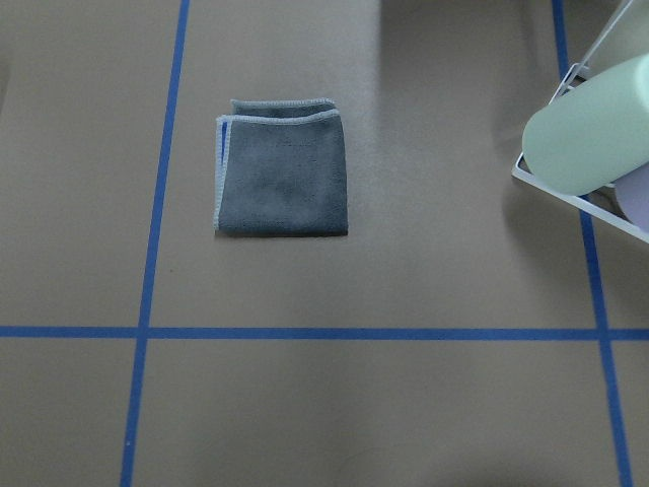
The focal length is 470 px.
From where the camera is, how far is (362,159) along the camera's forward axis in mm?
452

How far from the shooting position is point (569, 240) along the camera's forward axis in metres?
0.418

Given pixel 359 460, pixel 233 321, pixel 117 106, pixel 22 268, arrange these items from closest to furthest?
pixel 359 460, pixel 233 321, pixel 22 268, pixel 117 106

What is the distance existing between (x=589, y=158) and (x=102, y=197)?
0.424 metres

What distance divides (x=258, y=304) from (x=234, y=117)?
0.183m

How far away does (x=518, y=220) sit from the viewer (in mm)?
427

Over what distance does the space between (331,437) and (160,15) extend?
0.469 meters

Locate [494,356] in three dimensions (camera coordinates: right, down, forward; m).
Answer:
(0.142, 0.097, 0.396)

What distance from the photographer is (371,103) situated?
1.537 ft

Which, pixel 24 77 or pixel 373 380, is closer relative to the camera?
pixel 373 380

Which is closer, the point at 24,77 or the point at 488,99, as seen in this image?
the point at 488,99

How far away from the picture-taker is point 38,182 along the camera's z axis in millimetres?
469

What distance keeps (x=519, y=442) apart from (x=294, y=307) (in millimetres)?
215

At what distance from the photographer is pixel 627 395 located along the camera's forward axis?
1.251ft

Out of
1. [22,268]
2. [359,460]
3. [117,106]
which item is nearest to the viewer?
[359,460]

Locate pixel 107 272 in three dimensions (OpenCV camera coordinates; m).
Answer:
(-0.204, 0.028, 0.438)

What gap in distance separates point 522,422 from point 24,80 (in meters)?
0.597

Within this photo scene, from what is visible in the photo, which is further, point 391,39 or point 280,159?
point 391,39

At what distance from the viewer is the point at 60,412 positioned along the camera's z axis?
16.03 inches

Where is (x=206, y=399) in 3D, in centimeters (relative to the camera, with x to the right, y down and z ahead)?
(-10.2, 13.5, 40.2)

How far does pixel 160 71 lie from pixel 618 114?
1.387 feet

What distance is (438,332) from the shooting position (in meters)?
0.405

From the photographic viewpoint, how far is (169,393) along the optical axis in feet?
1.330
